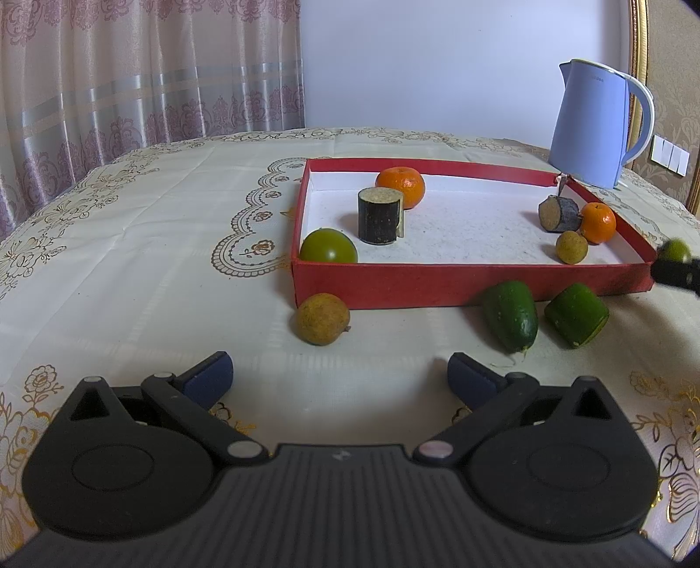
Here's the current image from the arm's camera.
Listing the small brown fruit at (322, 314) and the green fruit at (509, 304) by position from left to right, someone accidentally reversed the order. Which ended up first, the small brown fruit at (322, 314) or the green fruit at (509, 304)? Format: JSON

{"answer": "the green fruit"}

To tow the green fruit at (509, 304) further from the centre of the photo, which side of it should the rope be tied to, left or right? Format: JSON

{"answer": "right"}

